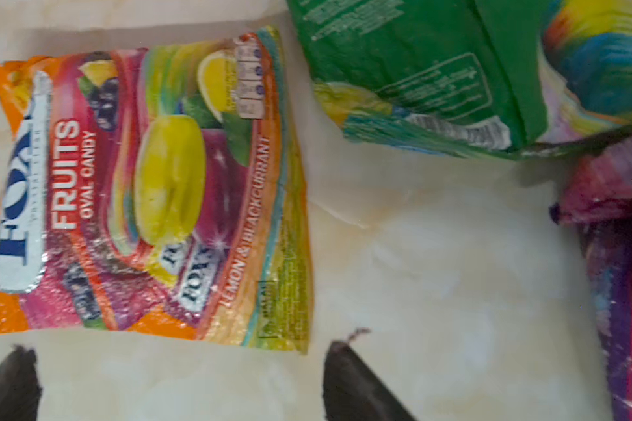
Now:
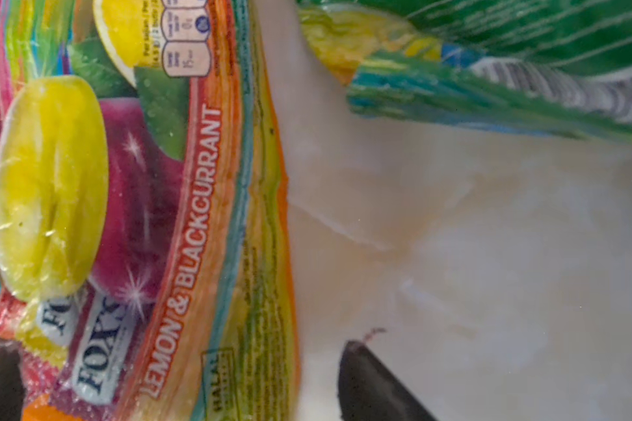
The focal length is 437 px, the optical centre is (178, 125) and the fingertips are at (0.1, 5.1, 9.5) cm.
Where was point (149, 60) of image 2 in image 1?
[229, 108]
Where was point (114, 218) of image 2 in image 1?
[207, 198]
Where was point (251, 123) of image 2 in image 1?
[286, 148]
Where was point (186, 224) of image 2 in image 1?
[249, 203]
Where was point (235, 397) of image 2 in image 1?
[275, 310]
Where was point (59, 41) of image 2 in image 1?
[177, 95]
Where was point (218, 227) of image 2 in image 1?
[267, 206]
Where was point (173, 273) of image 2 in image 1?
[241, 232]
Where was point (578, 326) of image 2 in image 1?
[475, 271]
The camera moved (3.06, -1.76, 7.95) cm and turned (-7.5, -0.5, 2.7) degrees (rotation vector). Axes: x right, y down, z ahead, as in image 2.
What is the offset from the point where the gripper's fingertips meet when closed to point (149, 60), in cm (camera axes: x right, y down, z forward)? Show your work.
Same point in image 1: (229, 108)
Lens distortion: small
Corrected for the turn = (229, 108) rotated by (7.5, 0.5, -2.7) degrees = (231, 48)
Parallax in x = 231 - 149 = 82 px
Pixels from centre = 231 - 178 = 53 px
Depth = (focal length * move right - pixels from centre * move ahead) / parallax = (437 * 3.06 - 53 * 7.95) / 82 = (1337.22 - 421.35) / 82 = 915.87 / 82 = 11.2 cm
Right of the camera ≈ -0.8 cm
Down from the camera ≈ -1.5 cm
From the fingertips = (right, down, depth) - fingertips = (-0.8, -1.5, 11.2) - (0.1, 5.1, 9.5) = (-0.9, -6.6, 1.7) cm
Between the fingers? no
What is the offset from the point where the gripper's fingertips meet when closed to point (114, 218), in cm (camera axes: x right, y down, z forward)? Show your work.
Same point in image 1: (207, 198)
Lens distortion: small
Corrected for the turn = (207, 198) rotated by (7.5, 0.5, -2.7) degrees = (212, 139)
Parallax in x = 212 - 114 = 98 px
Pixels from centre = 212 - 178 = 34 px
Depth = (focal length * move right - pixels from centre * move ahead) / parallax = (437 * 3.06 - 34 * 7.95) / 98 = (1337.22 - 270.3) / 98 = 1066.92 / 98 = 10.9 cm
Right of the camera = (x - centre x) * depth / focal length = (114 - 178) * 10.9 / 437 = -1.6 cm
Down from the camera = (y - centre y) * depth / focal length = (218 - 125) * 10.9 / 437 = 2.3 cm
From the fingertips = (right, down, depth) - fingertips = (-1.6, 2.3, 10.9) - (0.1, 5.1, 9.5) = (-1.7, -2.8, 1.4) cm
Between the fingers? no
